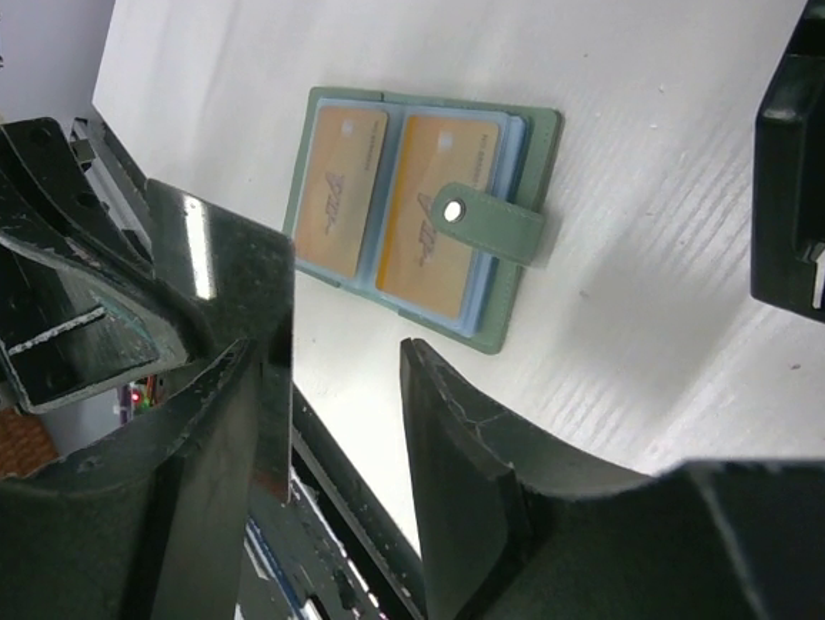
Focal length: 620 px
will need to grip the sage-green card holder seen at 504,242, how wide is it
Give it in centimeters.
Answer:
Around 10.1 centimeters
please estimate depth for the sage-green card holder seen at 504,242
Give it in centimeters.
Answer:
Around 24.0 centimeters
